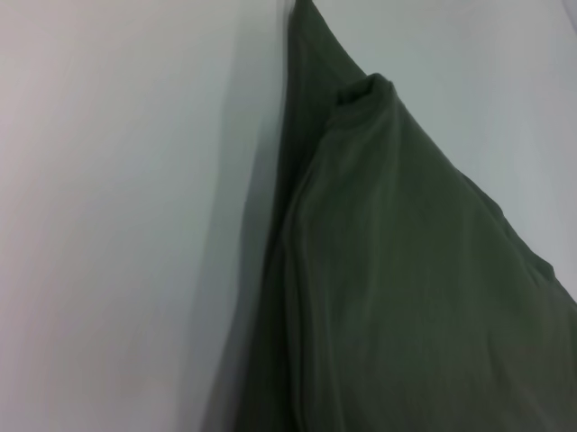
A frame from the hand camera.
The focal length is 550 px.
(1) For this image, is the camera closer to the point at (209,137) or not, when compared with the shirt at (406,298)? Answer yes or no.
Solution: Yes.
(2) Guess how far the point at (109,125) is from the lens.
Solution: Its depth is about 16.8 centimetres.
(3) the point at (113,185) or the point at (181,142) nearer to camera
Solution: The point at (113,185) is nearer.
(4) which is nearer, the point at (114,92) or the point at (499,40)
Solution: The point at (114,92).
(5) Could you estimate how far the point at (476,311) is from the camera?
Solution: I'd estimate 32.4 centimetres.
